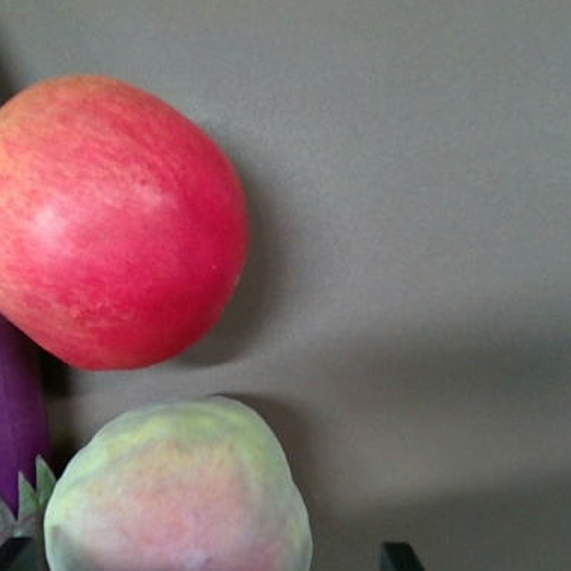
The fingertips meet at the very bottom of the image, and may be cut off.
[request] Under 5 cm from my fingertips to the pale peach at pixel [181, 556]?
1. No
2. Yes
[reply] 2
